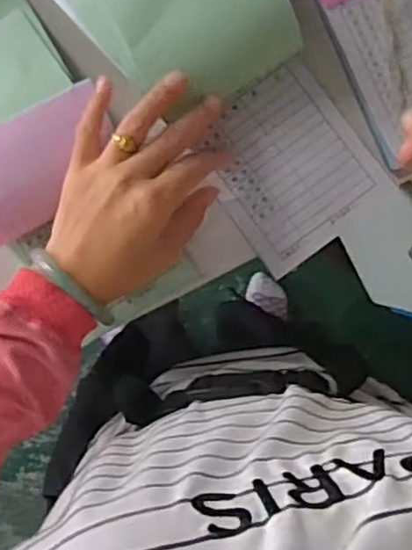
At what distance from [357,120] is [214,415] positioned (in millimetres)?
241

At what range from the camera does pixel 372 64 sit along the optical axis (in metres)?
0.448

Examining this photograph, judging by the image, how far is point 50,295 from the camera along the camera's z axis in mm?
382

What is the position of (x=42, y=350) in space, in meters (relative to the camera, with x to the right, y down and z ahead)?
(-0.094, 0.041, 0.372)

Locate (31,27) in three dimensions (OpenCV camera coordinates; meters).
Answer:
(-0.123, -0.175, 0.440)

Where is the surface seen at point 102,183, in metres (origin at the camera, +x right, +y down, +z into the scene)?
(-0.063, -0.057, 0.389)

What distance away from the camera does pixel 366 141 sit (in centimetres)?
45.7

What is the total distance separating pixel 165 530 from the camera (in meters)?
0.225

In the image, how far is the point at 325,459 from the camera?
0.843ft

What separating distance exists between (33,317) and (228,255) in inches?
5.91

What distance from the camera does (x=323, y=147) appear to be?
457 mm

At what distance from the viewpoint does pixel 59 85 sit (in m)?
0.427

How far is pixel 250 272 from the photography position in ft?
4.247

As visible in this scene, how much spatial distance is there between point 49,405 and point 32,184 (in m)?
0.148

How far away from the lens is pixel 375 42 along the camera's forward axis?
17.62 inches
